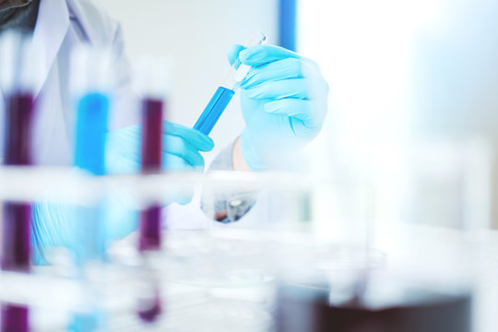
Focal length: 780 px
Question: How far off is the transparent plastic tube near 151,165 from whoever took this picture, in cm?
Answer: Maybe 49.8 centimetres.

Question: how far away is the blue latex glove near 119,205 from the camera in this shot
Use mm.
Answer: It's roughly 624 millimetres from the lens.

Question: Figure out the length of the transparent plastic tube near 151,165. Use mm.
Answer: About 171 millimetres, I think.

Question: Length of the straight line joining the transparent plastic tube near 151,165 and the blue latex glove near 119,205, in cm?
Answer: It's about 13.7 centimetres.

